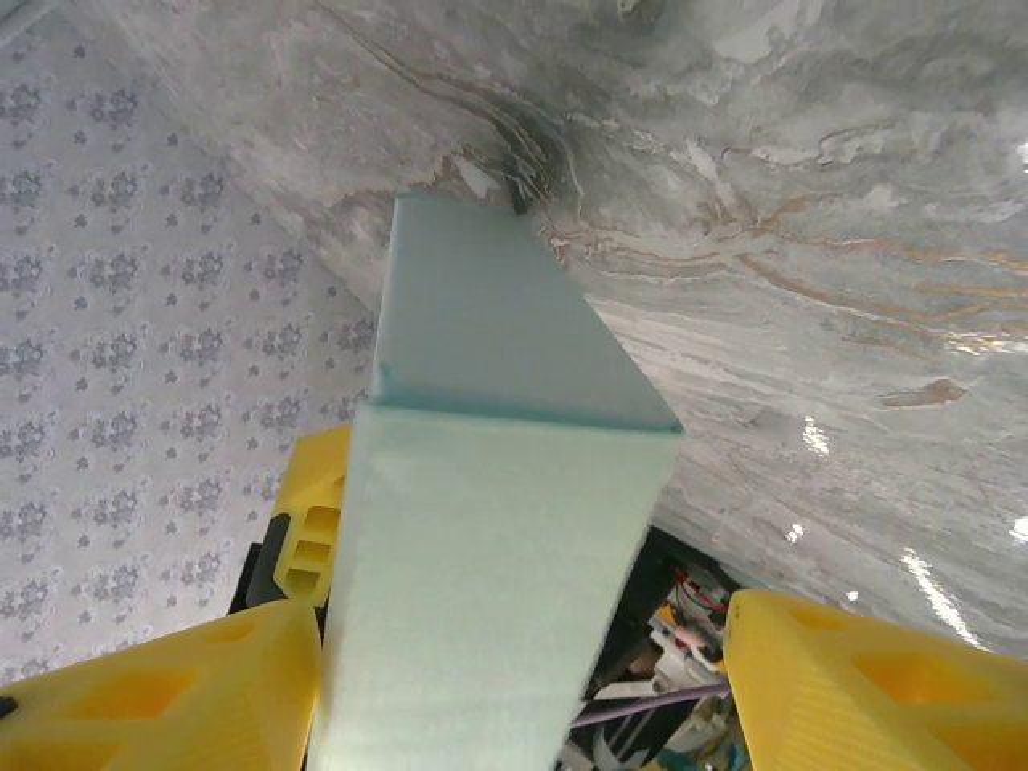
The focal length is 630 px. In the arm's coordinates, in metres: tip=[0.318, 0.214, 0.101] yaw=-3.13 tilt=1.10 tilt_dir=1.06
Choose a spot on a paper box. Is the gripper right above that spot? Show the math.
Paper box: pixel (482, 562)
Going straight down, the gripper lands at: (523, 623)
Gap right in the picture ≈ -0.010 m
Gap up in the picture ≈ 0.012 m
Picture right, in the arm's axes = (cos(yaw), sin(yaw)) = (cos(-3.13), sin(-3.13)) = (-1.000, -0.012)
Picture up, in the arm's axes = (-sin(yaw), cos(yaw)) = (0.012, -1.000)
Move = gap right × picture right + gap up × picture up = -0.010 × (-1.000, -0.012) + 0.012 × (0.012, -1.000) = (0.010, -0.012) m
Goal = tip + move = (0.318, 0.214) + (0.010, -0.012) = (0.328, 0.202) m
Length of the move = √(0.010² + (-0.012)²) = 0.016 m
Lined up (within 0.02 m)? 0.016 < 0.02, so yes
